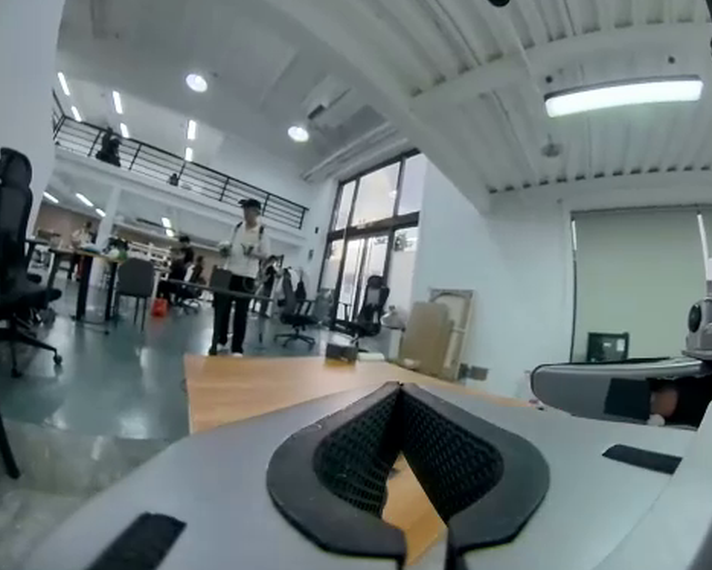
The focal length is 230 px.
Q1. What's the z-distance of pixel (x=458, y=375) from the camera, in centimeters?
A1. Its depth is about 273.7 centimeters.

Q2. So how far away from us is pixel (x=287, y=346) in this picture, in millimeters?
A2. Roughly 3269 millimeters.

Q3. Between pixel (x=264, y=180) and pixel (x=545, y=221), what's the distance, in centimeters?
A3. Approximately 697.8 centimeters.

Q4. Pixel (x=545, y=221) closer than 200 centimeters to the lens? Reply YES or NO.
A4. NO.

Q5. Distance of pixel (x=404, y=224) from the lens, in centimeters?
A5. Its depth is about 452.1 centimeters.

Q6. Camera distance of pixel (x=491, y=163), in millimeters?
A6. 2259 millimeters or so.

